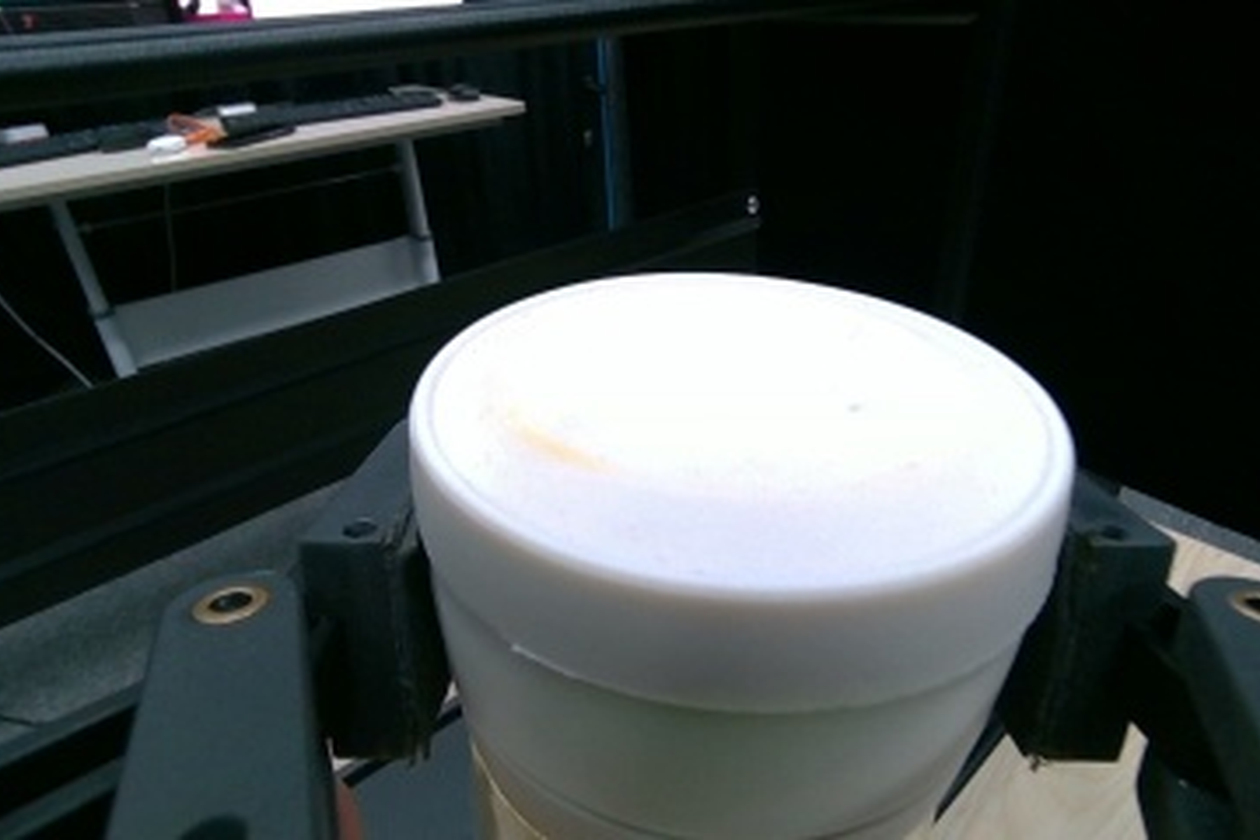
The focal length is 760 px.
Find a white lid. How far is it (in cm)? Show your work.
Pixel: (743, 467)
Edge pixels: (414, 467), (1063, 517)
Apparent size = √((1063 − 414)² + (517 − 467)²) = 651 px
Actual size ≈ 5.6 cm
Depth = focal length × actual size / apparent size = 760 × 5.6 / 651 = 6.5 cm
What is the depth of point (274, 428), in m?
0.265
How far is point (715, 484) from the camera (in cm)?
6.4
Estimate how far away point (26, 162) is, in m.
1.270
